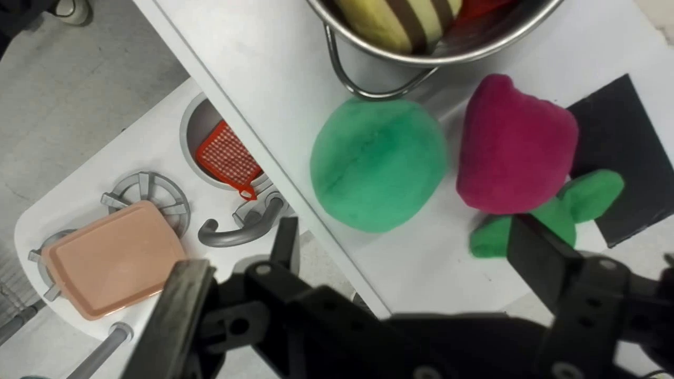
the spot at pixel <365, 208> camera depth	17.5 cm
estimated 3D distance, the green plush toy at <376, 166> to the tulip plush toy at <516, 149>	6.7 cm
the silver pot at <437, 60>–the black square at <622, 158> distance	14.0 cm
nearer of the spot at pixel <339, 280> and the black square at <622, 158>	The black square at <622, 158>
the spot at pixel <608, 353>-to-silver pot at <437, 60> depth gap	8.4 cm
